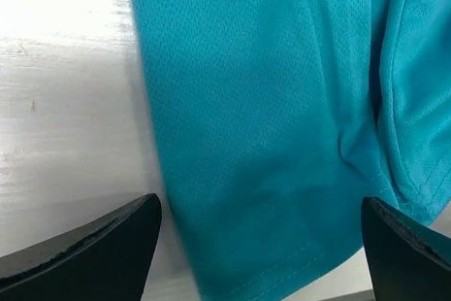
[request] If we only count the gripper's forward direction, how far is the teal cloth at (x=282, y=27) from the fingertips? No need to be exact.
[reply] about 0.06m
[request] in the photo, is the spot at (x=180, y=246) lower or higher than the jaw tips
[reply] lower
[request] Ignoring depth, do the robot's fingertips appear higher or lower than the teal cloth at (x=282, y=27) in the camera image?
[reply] lower
